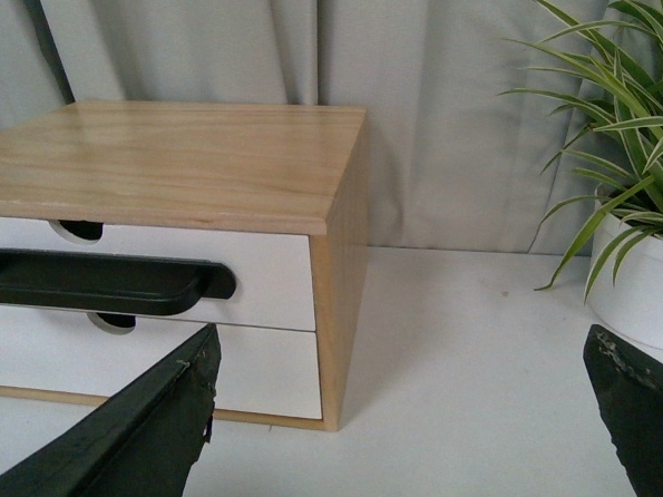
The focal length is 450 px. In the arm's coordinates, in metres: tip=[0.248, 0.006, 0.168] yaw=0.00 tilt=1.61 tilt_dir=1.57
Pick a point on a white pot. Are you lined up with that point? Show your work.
White pot: at (657, 291)
Going straight down, the gripper lands: below the image
Offset right in the image ≈ 0.286 m
Offset up in the image ≈ 0.282 m
Image right, in the arm's axes = (cos(yaw), sin(yaw)) = (cos(0.00), sin(0.00)) = (1.000, 0.000)
Image up, in the arm's axes = (-sin(yaw), cos(yaw)) = (0.000, 1.000)
Move = offset right × image right + offset up × image up = 0.286 × (1.000, 0.000) + 0.282 × (0.000, 1.000) = (0.286, 0.282) m
Goal = tip + move = (0.248, 0.006) + (0.286, 0.282) = (0.534, 0.288) m
Distance to move = √(0.286² + 0.282²) = 0.402 m
Lined up (within 0.02 m)? 0.402 ≥ 0.02, so no
